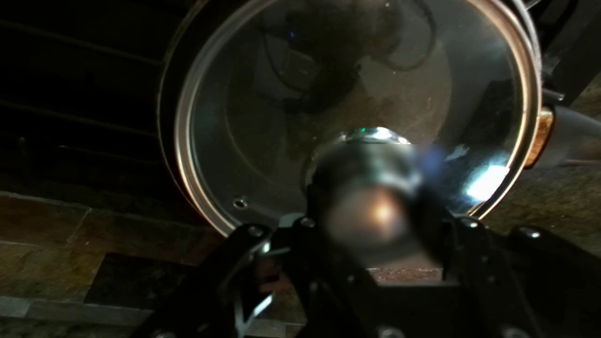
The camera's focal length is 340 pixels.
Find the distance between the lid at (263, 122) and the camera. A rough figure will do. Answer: approximately 7in
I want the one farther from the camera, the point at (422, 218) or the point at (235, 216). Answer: the point at (235, 216)
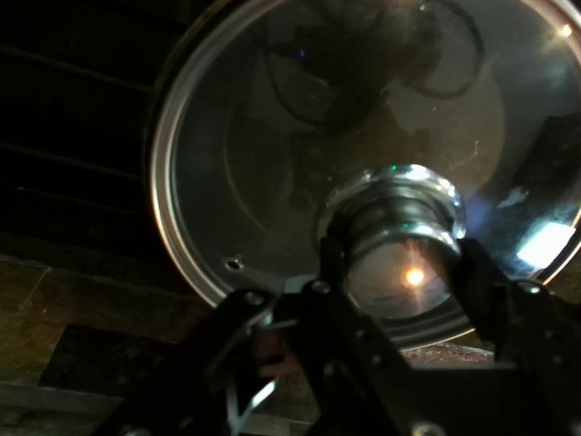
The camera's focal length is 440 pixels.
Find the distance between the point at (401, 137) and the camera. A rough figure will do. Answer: approximately 7in
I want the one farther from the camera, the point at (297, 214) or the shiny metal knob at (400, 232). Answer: the point at (297, 214)
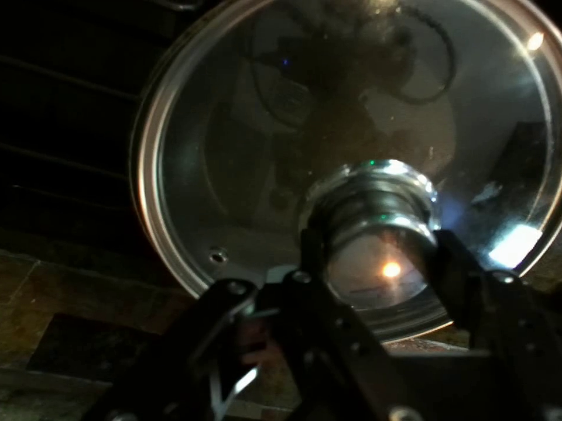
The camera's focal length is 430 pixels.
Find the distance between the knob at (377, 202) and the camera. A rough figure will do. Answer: approximately 6in
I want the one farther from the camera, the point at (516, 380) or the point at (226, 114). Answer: the point at (226, 114)
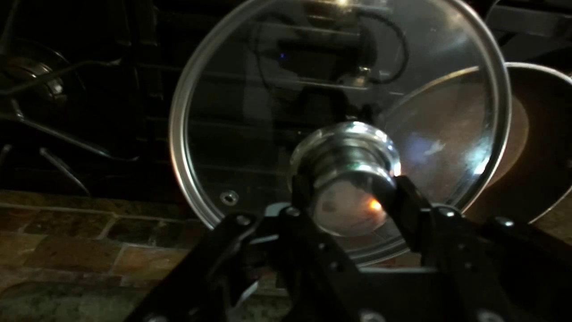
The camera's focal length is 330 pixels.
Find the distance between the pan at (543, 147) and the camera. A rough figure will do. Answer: approximately 11in
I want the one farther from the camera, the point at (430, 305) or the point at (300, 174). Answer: the point at (300, 174)
